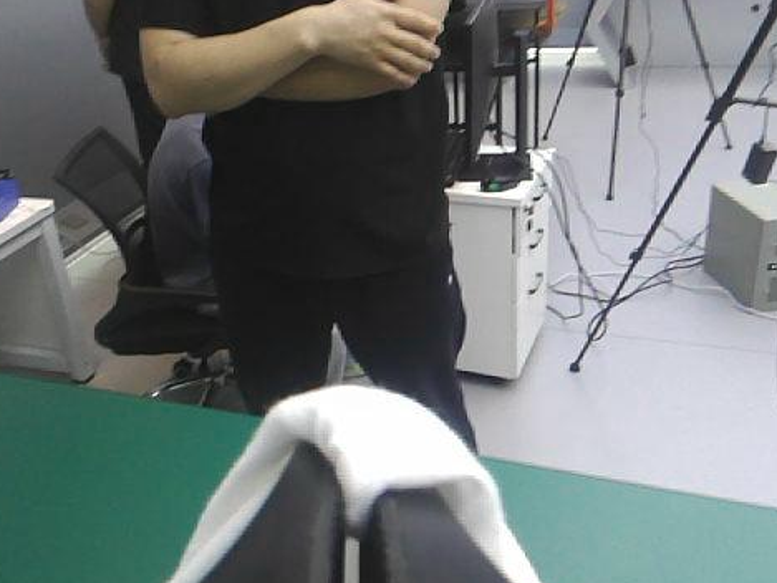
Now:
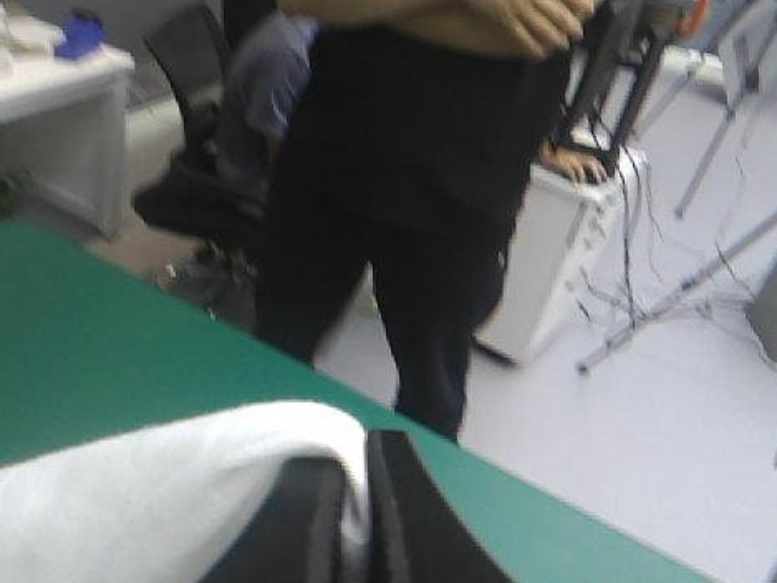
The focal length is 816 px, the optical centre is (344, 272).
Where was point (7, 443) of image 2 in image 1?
[30, 577]
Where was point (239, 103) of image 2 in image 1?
[164, 211]
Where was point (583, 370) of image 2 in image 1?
[574, 366]
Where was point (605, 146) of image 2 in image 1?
[511, 150]
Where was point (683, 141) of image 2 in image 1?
[594, 130]
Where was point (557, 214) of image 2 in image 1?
[494, 226]
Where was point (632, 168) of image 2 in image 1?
[545, 164]
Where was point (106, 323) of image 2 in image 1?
[95, 443]
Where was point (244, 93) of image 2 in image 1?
[166, 201]
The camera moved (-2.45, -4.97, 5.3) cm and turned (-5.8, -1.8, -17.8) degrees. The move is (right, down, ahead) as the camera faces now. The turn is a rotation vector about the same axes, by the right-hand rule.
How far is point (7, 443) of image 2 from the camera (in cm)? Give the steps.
In image 1: (30, 577)
Lens distortion: small
Corrected for the turn = (30, 577) rotated by (5.8, 1.8, 17.8) degrees = (4, 383)
Disparity in y = 383 - 443 = -60 px
Pixels from centre = 383 - 272 = 111 px
Depth = (focal length × move down - pixels from centre × move ahead) / disparity = (816 × (-4.97) - 111 × 5.3) / (-60) = (-4055.52 - 588.3) / (-60) = -4643.82 / (-60) = 77.4 cm
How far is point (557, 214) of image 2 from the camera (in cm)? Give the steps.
In image 1: (494, 226)
Lens distortion: small
Corrected for the turn = (494, 226) rotated by (5.8, 1.8, 17.8) degrees = (541, 196)
Disparity in y = 196 - 214 = -18 px
Pixels from centre = 196 - 272 = -76 px
Depth = (focal length × move down - pixels from centre × move ahead) / disparity = (816 × (-4.97) - (-76) × 5.3) / (-18) = (-4055.52 - (-402.8)) / (-18) = -3652.72 / (-18) = 202.9 cm
